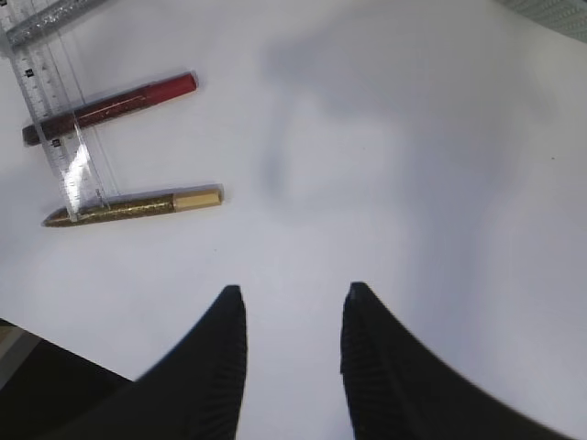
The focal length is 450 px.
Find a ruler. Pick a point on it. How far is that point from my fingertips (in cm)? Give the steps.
Where the fingertips would meet: pixel (291, 296), depth ≈ 12.1 cm
Ruler: pixel (41, 64), depth ≈ 31.8 cm
Ahead = object depth - fingertip depth = 31.8 - 12.1 = 19.7 cm
Right of the fingertips ≈ -17.6 cm
Down from the fingertips ≈ -12.2 cm
Distance = √(ahead² + right² + down²) = √(19.7² + (-17.6)² + (-12.2)²) = 29.1 cm
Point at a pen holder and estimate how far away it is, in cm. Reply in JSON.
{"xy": [561, 16], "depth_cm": 24.8}
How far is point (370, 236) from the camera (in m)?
0.32
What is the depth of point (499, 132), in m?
0.30
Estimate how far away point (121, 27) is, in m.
0.31
